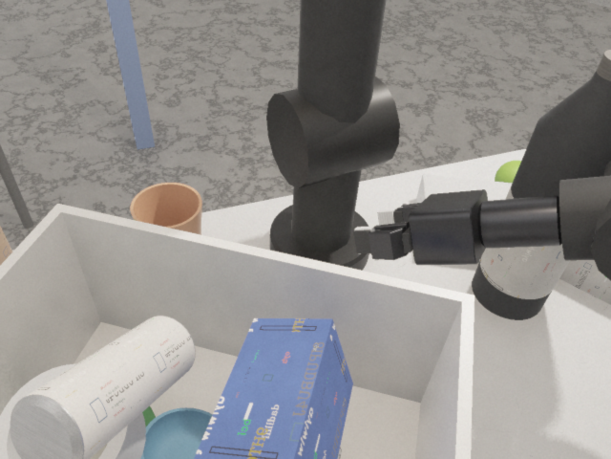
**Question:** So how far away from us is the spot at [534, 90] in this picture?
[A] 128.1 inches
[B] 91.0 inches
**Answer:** [B]

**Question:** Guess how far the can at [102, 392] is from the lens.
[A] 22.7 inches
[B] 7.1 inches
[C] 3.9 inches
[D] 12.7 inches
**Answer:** [D]

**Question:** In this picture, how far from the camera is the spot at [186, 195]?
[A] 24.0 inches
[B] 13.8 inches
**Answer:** [A]

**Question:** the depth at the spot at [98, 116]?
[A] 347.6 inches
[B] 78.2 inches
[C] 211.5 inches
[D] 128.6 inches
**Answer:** [B]

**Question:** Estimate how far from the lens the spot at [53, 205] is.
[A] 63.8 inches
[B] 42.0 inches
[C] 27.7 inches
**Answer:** [A]

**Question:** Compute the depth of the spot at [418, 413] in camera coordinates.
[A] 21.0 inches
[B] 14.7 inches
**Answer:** [A]

